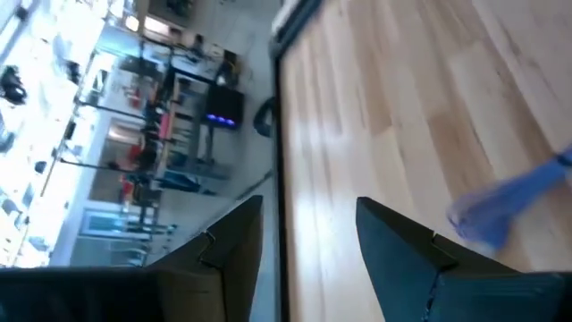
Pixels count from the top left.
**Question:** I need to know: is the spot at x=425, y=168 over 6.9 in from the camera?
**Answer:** yes

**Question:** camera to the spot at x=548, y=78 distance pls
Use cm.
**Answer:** 23.8 cm

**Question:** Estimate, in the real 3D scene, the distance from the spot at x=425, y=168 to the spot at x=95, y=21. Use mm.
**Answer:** 4586 mm

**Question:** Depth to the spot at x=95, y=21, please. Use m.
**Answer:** 3.635 m

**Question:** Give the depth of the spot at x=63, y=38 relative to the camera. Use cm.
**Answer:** 346.0 cm

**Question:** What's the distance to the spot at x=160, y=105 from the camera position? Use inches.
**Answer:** 146.6 in

